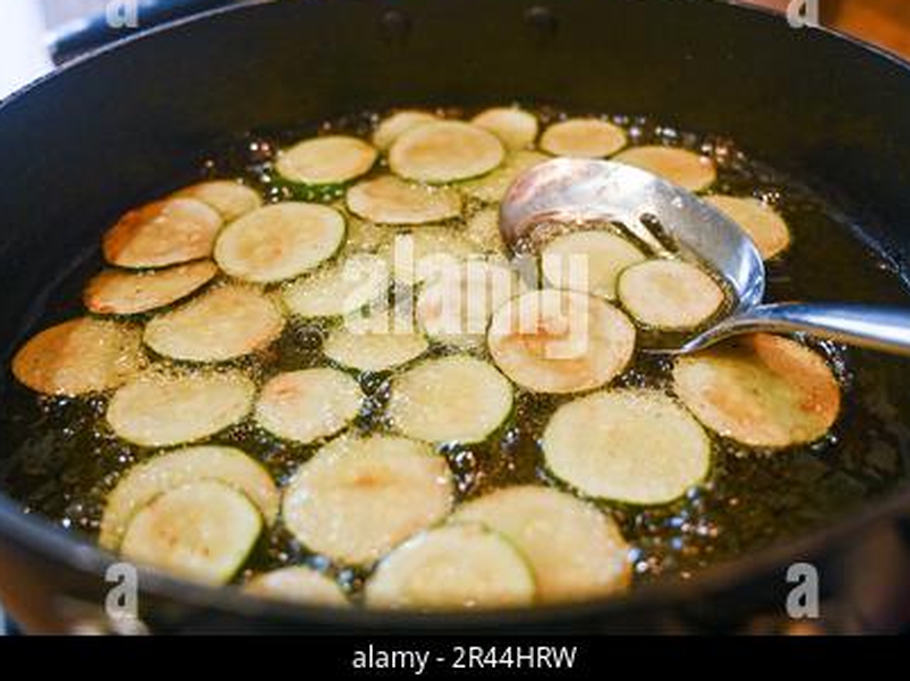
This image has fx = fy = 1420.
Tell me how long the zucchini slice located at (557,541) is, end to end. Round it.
about 0.05m

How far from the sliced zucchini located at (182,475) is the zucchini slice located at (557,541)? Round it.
about 0.11m

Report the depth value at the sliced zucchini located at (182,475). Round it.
about 0.42m

